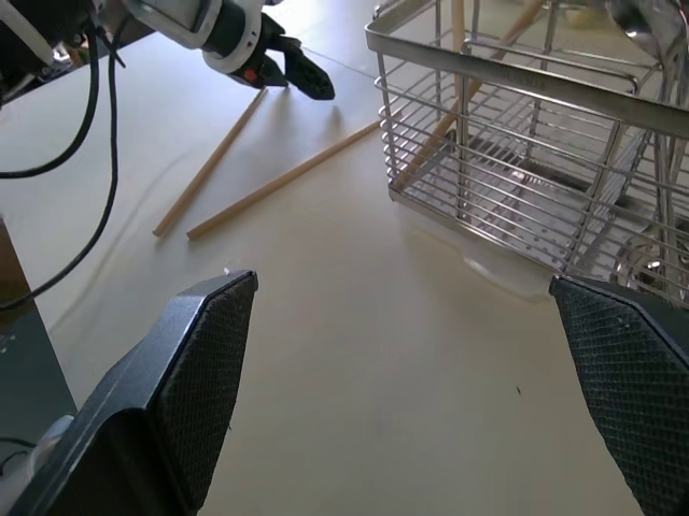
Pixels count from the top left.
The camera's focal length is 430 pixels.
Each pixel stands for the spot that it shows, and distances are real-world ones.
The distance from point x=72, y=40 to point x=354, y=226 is 24 cm.
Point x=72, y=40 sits 29 cm from the camera.
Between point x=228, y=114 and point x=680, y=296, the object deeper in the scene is point x=228, y=114.
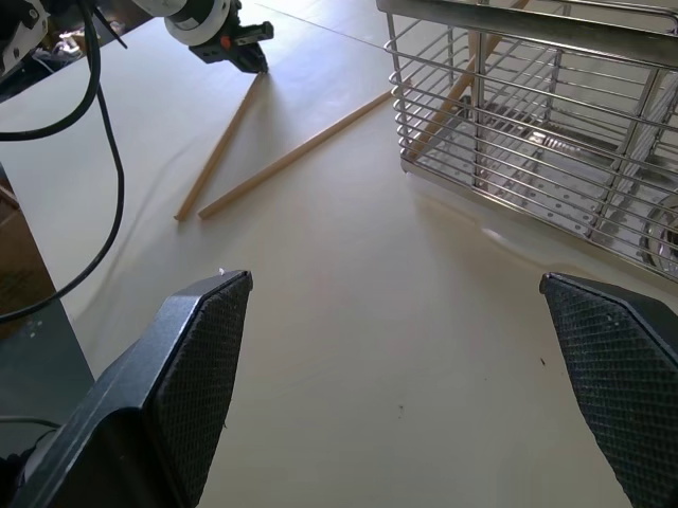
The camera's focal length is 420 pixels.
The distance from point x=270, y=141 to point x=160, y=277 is 17 cm.
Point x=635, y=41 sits 15 cm from the camera.
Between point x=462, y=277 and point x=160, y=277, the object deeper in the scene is point x=160, y=277.
